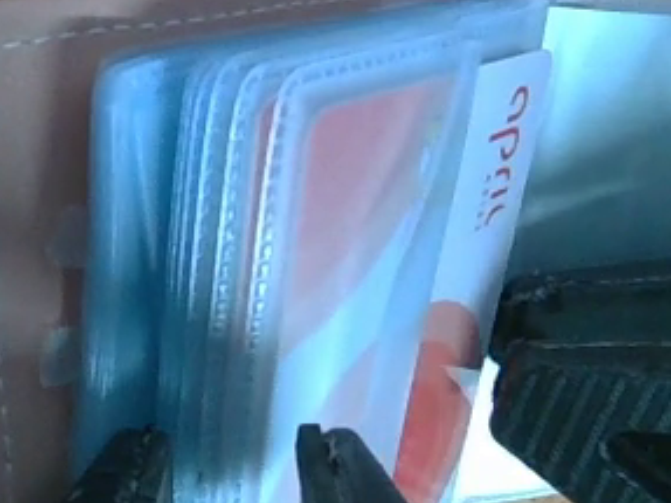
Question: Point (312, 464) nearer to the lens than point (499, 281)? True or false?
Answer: true

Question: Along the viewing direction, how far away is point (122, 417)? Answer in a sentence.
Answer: The picture puts point (122, 417) at a depth of 92 mm.

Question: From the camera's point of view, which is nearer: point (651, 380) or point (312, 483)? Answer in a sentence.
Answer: Out of point (651, 380) and point (312, 483), closest to the camera is point (312, 483).

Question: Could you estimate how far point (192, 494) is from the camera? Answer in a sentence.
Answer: Measured from the camera, point (192, 494) is 98 mm away.

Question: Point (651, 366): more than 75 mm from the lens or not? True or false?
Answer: true

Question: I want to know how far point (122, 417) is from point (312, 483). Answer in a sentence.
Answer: The 3D distance between point (122, 417) and point (312, 483) comes to 20 mm.

